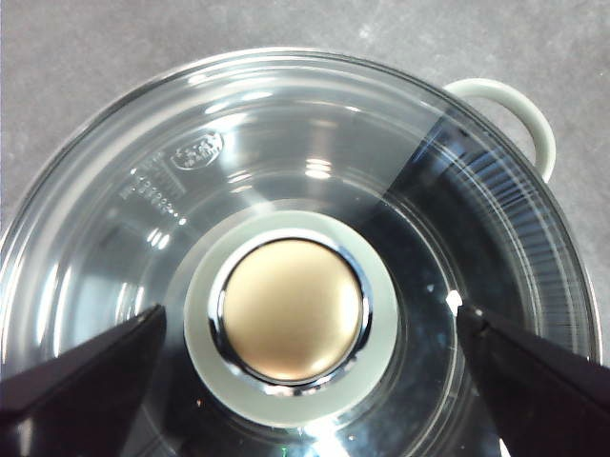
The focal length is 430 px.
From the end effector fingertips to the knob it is 1 centimetre.
